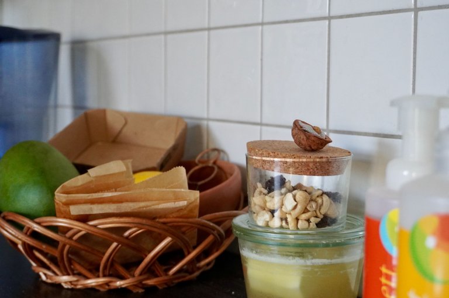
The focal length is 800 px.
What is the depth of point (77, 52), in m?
1.097
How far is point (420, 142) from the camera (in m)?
0.570
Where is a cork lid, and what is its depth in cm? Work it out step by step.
Pixel: (296, 158)
Edges: (247, 153), (346, 163)
Apparent size = √((346 − 247)² + (163 − 153)²) = 100 px
Real size ≈ 8.2 cm
Depth = focal length × real size / apparent size = 800 × 8.2 / 100 = 65.6 cm
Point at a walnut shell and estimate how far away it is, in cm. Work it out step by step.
Pixel: (308, 136)
Edges: (292, 127), (325, 144)
Apparent size = √((325 − 292)² + (144 − 127)²) = 37 px
Real size ≈ 3.2 cm
Depth = focal length × real size / apparent size = 800 × 3.2 / 37 = 69.2 cm
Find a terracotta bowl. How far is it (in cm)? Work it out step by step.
Pixel: (216, 186)
Edges: (182, 160), (240, 206)
Apparent size = √((240 − 182)² + (206 − 160)²) = 74 px
Real size ≈ 7.5 cm
Depth = focal length × real size / apparent size = 800 × 7.5 / 74 = 81.1 cm
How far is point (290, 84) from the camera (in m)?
0.801
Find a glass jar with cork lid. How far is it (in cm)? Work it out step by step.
Pixel: (297, 185)
Edges: (247, 175), (346, 196)
Apparent size = √((346 − 247)² + (196 − 175)²) = 101 px
Real size ≈ 8.4 cm
Depth = focal length × real size / apparent size = 800 × 8.4 / 101 = 66.5 cm
